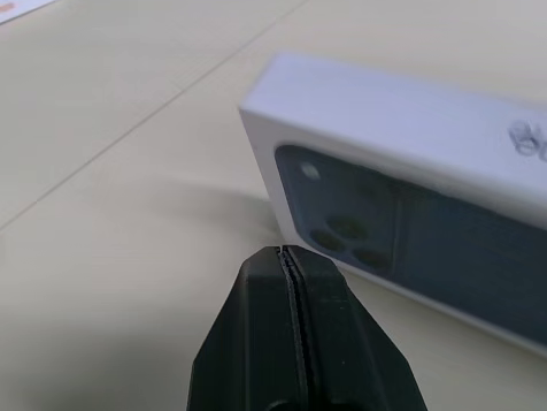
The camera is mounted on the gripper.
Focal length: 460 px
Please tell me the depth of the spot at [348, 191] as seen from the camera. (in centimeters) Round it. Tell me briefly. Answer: The camera sees the spot at [348, 191] at a depth of 15 cm.
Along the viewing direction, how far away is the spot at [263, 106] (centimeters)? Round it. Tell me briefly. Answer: The camera is separated from the spot at [263, 106] by 15 cm.
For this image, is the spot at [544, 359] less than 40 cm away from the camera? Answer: Yes.
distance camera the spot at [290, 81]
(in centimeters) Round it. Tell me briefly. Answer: The camera sees the spot at [290, 81] at a depth of 15 cm.
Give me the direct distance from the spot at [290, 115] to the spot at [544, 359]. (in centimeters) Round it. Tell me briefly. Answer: A string stretched from the spot at [290, 115] to the spot at [544, 359] would measure 12 cm.
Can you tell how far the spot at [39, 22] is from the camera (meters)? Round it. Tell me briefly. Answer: The estimated depth of the spot at [39, 22] from the camera is 0.41 m.
